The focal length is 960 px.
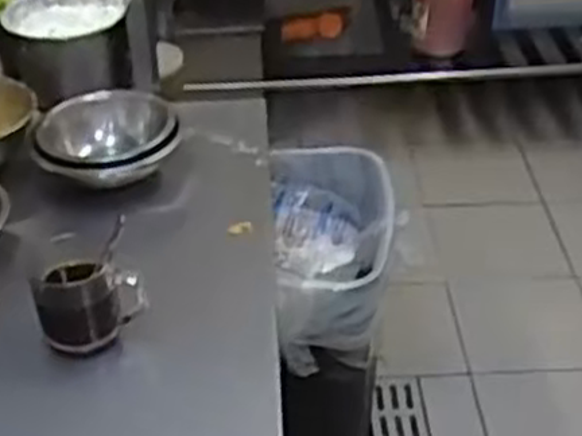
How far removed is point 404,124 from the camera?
2.79m

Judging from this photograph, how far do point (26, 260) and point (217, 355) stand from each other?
9.98 inches

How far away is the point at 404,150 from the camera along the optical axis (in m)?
2.78

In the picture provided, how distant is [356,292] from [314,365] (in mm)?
181

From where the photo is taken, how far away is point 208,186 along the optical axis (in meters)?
1.19

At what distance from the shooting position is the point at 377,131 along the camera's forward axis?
2791 mm

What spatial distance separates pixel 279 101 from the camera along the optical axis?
2.66 metres

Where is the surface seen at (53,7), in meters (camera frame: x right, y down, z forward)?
(-0.339, -0.298, 1.386)

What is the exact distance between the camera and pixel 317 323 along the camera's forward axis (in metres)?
1.59

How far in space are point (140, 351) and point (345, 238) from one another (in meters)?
0.91

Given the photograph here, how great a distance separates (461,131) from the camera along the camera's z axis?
285.6cm

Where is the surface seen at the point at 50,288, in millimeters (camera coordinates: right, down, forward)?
(-213, 63, 842)

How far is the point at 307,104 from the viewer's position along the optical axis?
2.68m

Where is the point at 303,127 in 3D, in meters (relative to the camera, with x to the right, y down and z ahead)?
(0.034, -0.252, 2.747)

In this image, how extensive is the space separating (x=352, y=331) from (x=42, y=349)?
2.623 feet

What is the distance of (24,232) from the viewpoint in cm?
106.6

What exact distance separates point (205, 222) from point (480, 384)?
1133mm
